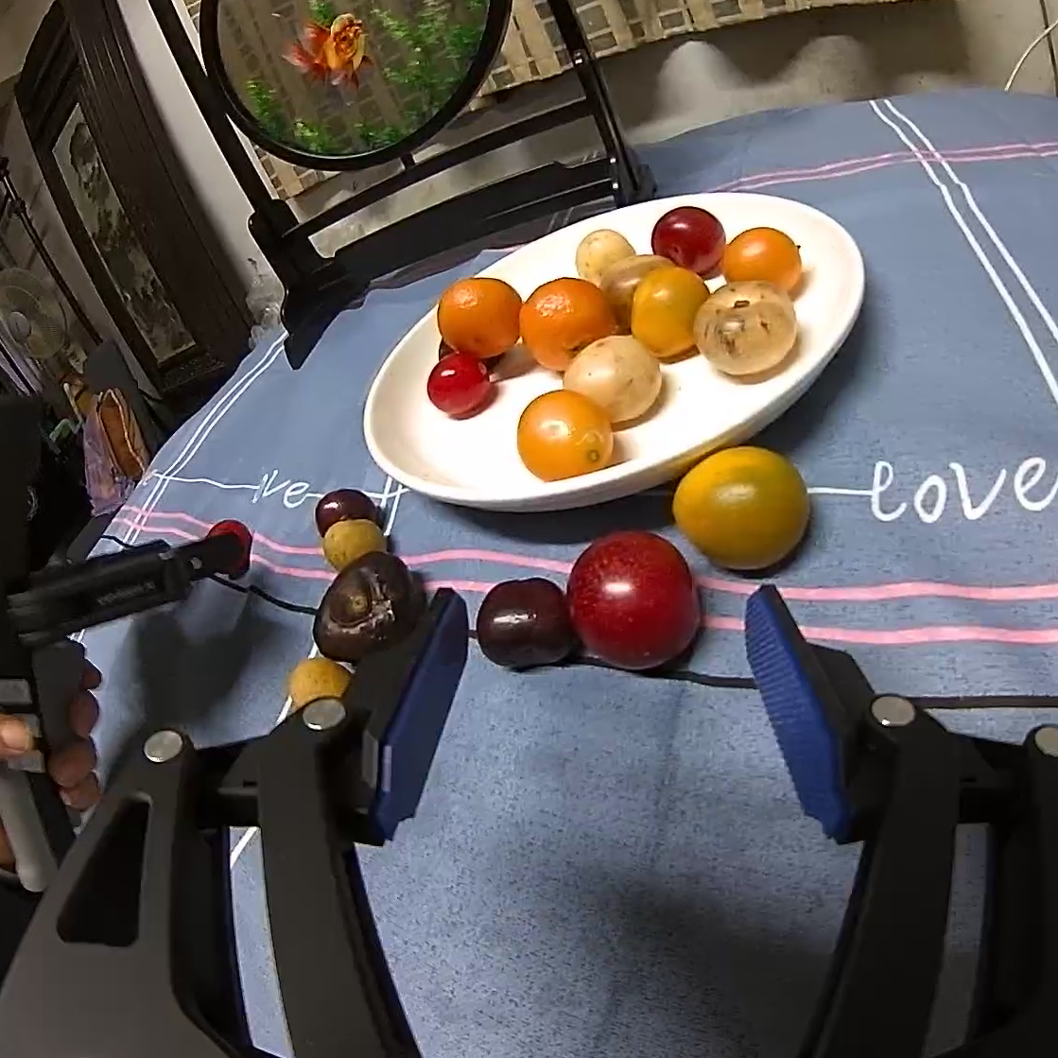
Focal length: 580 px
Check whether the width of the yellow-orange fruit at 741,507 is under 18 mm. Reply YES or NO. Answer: NO.
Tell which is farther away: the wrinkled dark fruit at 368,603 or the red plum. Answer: The wrinkled dark fruit.
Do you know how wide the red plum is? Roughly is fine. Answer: About 37 mm.
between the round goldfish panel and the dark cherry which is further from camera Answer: The round goldfish panel.
